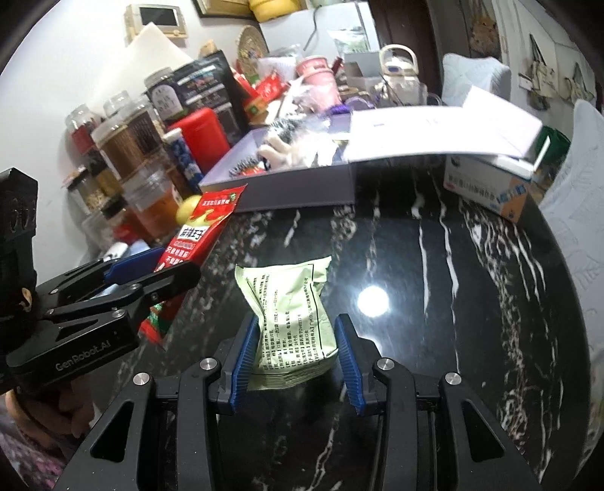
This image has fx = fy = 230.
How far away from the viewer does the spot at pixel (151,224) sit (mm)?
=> 313
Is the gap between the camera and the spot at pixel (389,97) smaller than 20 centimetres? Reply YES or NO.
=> NO
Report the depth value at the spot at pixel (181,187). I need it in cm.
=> 36.5
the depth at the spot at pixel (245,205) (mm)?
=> 329
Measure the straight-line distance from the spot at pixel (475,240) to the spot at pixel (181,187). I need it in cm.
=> 44.6
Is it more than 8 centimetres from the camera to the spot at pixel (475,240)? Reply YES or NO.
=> YES
